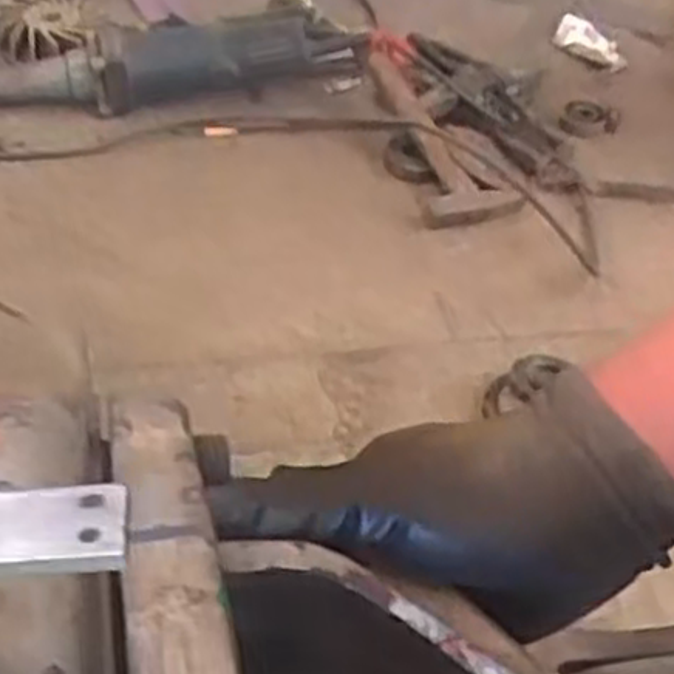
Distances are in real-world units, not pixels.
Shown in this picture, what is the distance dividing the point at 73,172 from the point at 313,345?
29.6 centimetres

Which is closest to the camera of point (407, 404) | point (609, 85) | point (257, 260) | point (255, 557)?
point (255, 557)

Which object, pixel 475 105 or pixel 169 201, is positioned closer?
pixel 169 201

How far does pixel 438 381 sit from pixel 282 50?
433 mm

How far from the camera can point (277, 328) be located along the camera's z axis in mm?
873

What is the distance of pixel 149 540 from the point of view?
9.16 inches

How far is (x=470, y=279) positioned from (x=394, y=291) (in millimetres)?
68

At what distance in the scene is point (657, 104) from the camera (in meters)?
1.187

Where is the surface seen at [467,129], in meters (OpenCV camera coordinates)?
(0.121, -0.193, 1.055)

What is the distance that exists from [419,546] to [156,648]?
6.50 inches

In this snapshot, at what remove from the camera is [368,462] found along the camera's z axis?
37.0cm

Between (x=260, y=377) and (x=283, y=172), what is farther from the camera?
(x=283, y=172)

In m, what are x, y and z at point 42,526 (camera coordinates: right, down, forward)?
(-0.043, 0.028, 0.160)

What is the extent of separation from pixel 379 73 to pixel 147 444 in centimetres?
86.1

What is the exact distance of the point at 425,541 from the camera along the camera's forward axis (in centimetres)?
35.8

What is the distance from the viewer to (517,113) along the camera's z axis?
1.111 metres

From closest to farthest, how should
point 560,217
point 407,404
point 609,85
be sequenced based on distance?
point 407,404 → point 560,217 → point 609,85

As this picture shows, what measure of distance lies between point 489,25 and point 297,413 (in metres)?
0.668

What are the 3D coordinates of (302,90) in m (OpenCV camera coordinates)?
(-0.035, -0.243, 1.118)

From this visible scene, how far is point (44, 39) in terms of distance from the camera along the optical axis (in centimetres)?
107.4

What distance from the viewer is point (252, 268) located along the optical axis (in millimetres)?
918

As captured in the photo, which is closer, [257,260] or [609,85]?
[257,260]

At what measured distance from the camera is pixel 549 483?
360 millimetres
